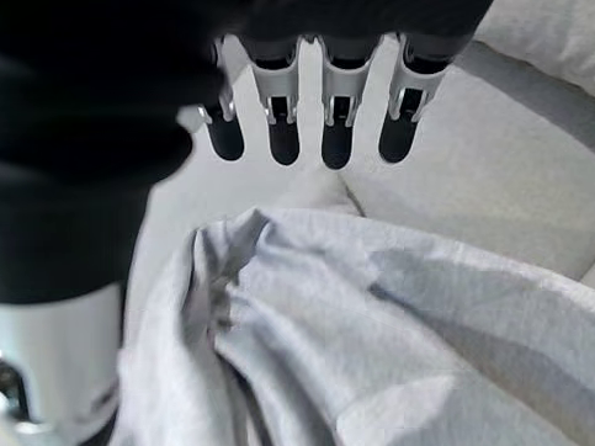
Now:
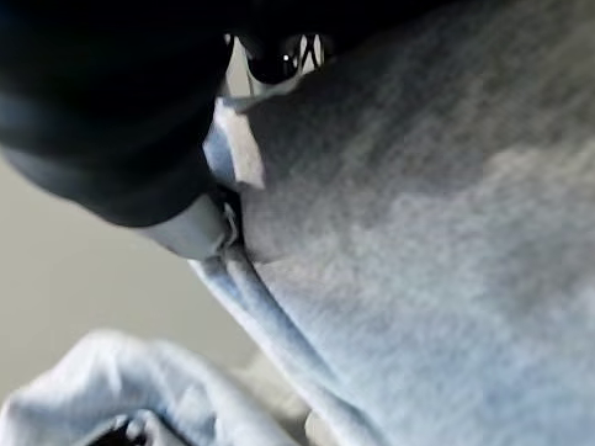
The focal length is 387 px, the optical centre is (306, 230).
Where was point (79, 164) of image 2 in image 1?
on the gripper
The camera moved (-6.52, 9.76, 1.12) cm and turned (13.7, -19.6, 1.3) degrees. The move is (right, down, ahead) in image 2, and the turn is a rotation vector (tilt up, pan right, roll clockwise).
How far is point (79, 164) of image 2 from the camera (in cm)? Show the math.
In image 1: it moves with the camera, so can't triangulate
Estimated depth ~ 6.3 cm
